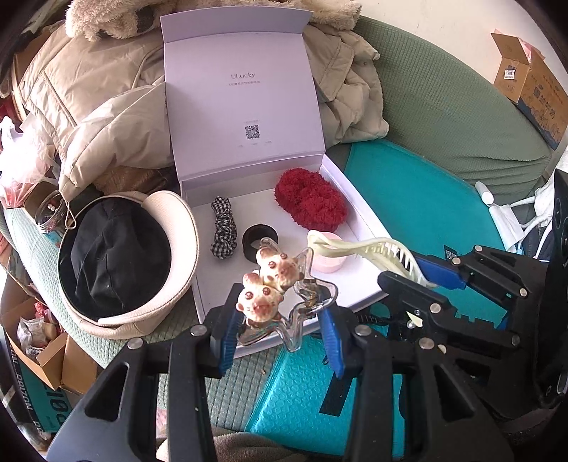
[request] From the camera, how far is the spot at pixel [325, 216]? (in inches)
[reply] 11.8
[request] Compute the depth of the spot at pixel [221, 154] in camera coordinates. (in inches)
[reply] 12.4
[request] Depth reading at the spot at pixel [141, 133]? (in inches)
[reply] 9.1
